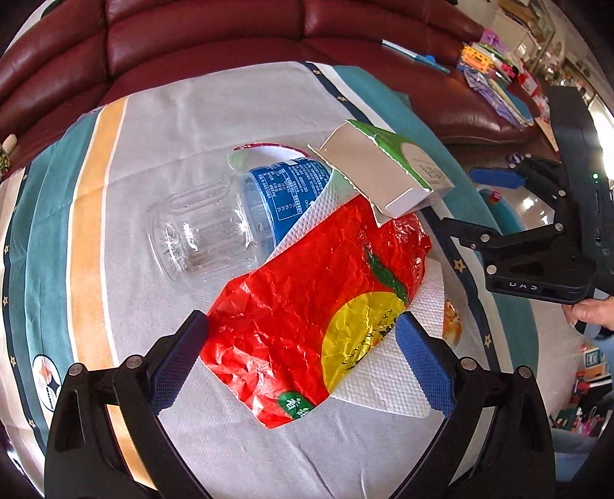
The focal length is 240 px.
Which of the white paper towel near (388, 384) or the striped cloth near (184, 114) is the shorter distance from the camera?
white paper towel
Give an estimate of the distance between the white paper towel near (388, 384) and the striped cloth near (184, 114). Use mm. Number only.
347
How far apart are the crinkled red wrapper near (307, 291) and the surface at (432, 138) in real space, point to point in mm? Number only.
315
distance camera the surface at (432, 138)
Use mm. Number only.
284
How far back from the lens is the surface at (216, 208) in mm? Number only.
125
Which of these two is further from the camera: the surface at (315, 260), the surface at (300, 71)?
surface at (300, 71)
